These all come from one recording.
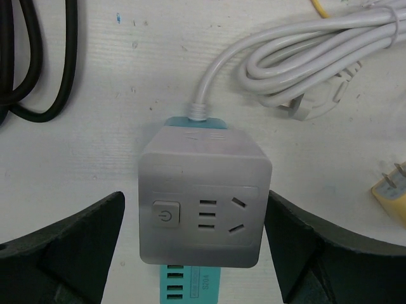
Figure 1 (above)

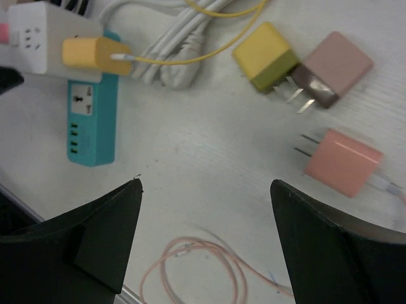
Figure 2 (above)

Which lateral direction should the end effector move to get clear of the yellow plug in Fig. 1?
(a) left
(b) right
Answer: a
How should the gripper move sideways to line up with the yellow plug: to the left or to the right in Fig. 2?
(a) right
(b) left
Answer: b
